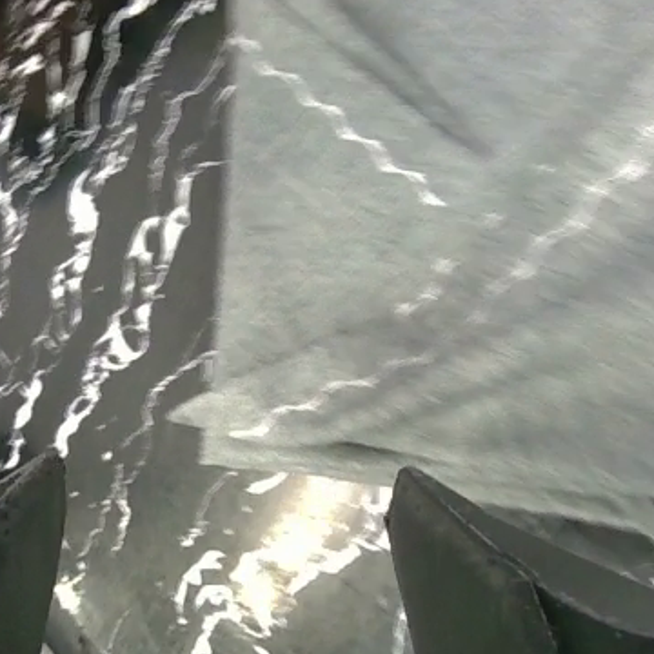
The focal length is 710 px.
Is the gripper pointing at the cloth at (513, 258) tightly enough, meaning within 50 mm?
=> nope
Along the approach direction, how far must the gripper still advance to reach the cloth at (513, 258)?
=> 4.4 in
